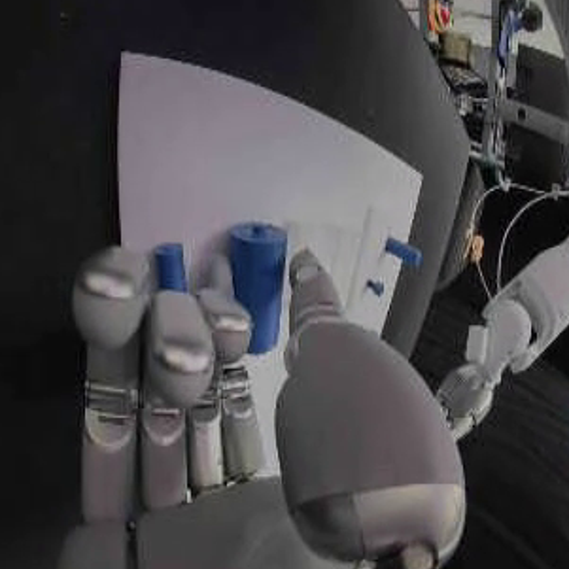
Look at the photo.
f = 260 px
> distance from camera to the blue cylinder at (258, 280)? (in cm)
13.2 cm or so.
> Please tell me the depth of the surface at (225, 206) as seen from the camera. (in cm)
It's roughly 13.4 cm from the lens.
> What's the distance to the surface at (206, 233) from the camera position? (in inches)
Roughly 5.2 in from the viewpoint.
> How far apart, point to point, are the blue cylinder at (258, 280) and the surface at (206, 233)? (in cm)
roughly 3.4 cm
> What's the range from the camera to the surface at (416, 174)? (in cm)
Close to 31.5 cm.
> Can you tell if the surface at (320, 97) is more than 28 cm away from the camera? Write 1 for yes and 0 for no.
0
